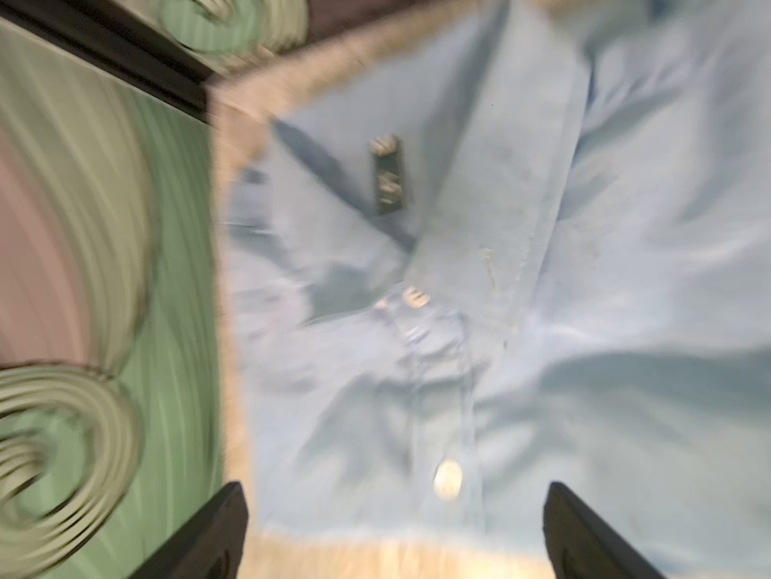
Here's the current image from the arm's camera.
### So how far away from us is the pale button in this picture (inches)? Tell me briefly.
6.2 inches.

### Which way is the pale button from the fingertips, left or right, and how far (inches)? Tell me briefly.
That's 1.0 inches to the right.

